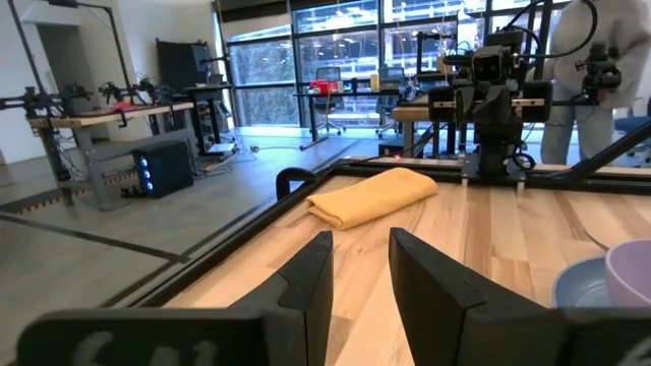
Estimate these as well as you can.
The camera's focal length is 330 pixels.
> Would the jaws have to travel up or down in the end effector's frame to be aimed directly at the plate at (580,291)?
Down.
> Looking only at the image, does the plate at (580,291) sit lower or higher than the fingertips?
Lower.
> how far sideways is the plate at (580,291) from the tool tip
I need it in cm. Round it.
Right by 25cm.
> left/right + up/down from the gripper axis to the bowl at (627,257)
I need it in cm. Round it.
Right by 27cm and down by 11cm.
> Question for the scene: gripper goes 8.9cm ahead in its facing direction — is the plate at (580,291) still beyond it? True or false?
True.
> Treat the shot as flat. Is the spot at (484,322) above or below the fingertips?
Below.
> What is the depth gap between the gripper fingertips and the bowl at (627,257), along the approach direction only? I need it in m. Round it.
~0.17m.
